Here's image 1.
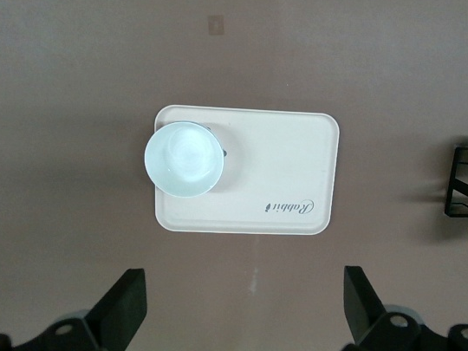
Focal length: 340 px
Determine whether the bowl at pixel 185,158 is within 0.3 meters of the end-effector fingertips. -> No
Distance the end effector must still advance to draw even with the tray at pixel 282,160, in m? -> 0.420 meters
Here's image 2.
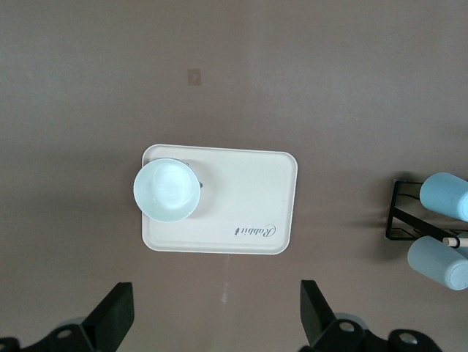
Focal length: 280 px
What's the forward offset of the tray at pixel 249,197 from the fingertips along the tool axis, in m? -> 0.422 meters
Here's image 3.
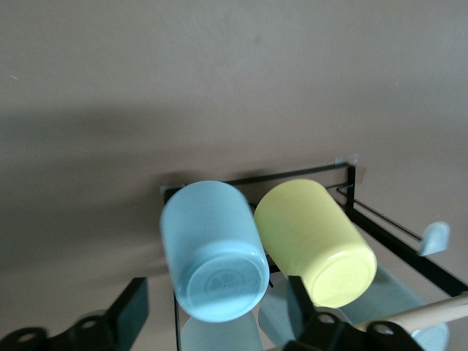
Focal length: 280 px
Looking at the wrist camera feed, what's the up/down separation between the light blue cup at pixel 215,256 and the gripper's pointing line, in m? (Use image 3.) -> 0.018 meters up
